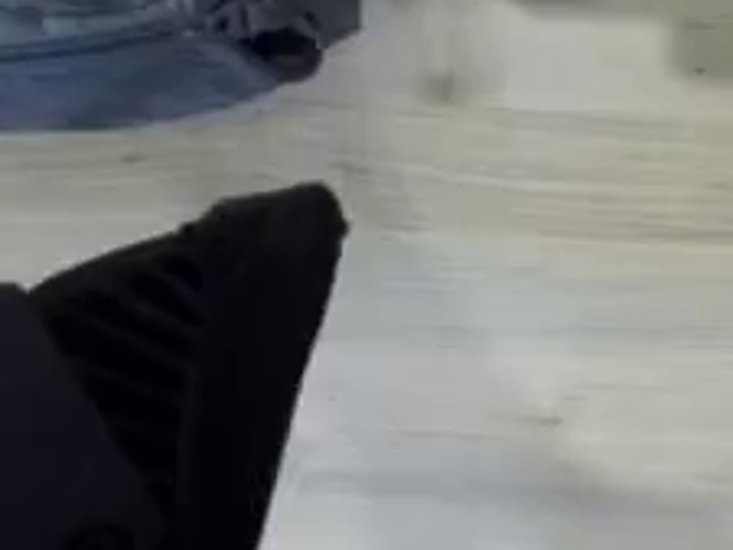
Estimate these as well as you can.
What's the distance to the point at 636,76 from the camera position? 14.2 in
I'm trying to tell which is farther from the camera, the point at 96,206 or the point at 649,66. the point at 96,206
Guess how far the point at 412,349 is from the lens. 17.2 in
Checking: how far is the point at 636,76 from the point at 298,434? 7.6 in
